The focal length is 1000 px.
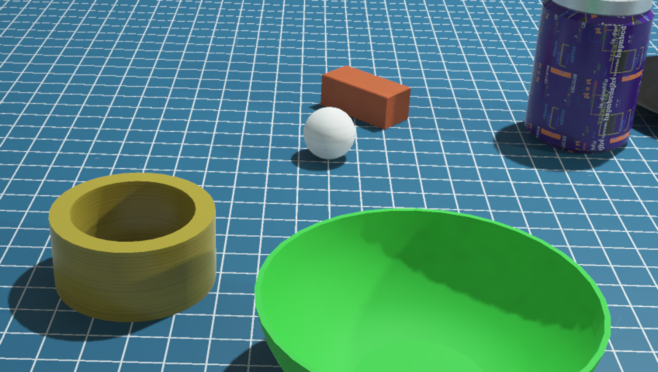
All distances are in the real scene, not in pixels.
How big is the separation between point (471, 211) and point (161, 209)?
22.7 cm

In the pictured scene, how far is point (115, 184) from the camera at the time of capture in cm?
63.8

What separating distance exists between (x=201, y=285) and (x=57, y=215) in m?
0.10

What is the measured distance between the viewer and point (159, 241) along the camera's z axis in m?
0.58

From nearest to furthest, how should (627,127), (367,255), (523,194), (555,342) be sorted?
1. (555,342)
2. (367,255)
3. (523,194)
4. (627,127)

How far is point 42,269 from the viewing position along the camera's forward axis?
632 mm

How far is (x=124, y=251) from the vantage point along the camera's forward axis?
1.855 ft

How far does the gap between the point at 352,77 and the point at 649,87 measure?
29.0 cm

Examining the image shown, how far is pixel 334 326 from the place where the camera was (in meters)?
0.57

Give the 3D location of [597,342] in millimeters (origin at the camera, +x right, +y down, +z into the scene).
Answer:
(135, 78, 499)

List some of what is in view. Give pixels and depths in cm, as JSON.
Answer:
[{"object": "box", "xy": [365, 96], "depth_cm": 84.6}, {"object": "ball", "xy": [329, 132], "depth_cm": 76.5}]

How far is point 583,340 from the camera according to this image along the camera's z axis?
52.1 cm

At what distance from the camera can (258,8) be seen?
3.683 feet

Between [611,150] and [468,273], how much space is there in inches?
11.53

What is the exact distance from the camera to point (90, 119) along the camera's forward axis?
2.747 feet

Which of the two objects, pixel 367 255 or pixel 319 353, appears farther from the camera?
pixel 367 255

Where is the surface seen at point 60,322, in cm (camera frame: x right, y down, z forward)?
(-15.8, 8.0, 58.4)

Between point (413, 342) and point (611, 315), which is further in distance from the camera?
point (611, 315)
